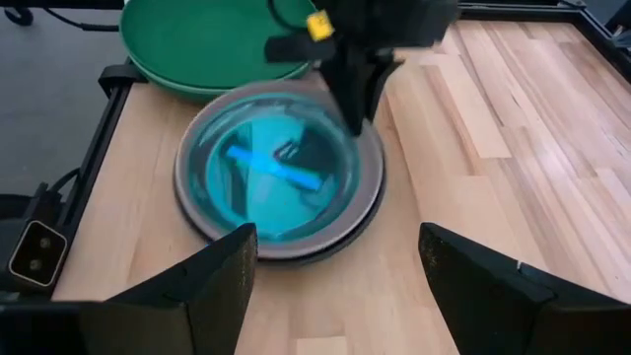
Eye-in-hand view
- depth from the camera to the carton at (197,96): Can't see any carton
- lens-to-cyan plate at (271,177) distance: 30 cm
